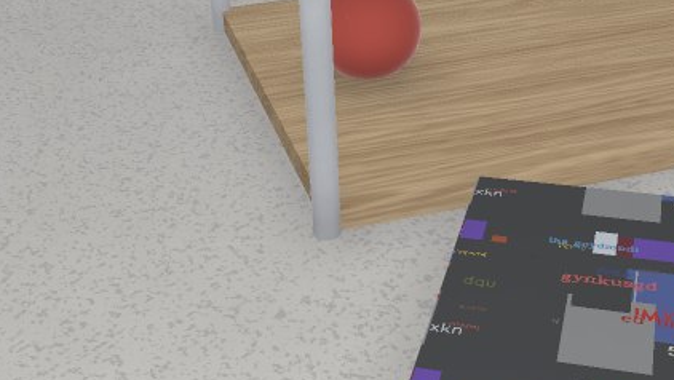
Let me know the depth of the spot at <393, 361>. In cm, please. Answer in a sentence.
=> The distance from the camera to the spot at <393, 361> is 46.7 centimeters.
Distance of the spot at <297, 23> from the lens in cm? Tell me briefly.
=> The spot at <297, 23> is at a depth of 76.8 centimeters.
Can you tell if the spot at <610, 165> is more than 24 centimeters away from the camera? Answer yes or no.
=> yes
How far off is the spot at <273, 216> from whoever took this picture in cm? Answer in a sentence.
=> The estimated depth of the spot at <273, 216> from the camera is 57.4 centimeters.
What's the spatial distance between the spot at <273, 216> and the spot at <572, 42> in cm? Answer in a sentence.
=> Between the spot at <273, 216> and the spot at <572, 42>, the distance is 26.4 centimeters.
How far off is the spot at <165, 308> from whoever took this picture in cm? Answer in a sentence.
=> The distance between the lens and the spot at <165, 308> is 50.7 centimeters.
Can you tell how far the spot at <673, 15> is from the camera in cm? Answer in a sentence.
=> The camera is separated from the spot at <673, 15> by 75.3 centimeters.
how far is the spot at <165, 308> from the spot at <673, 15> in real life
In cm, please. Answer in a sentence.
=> The segment joining the spot at <673, 15> and the spot at <165, 308> has a length of 43.8 centimeters.
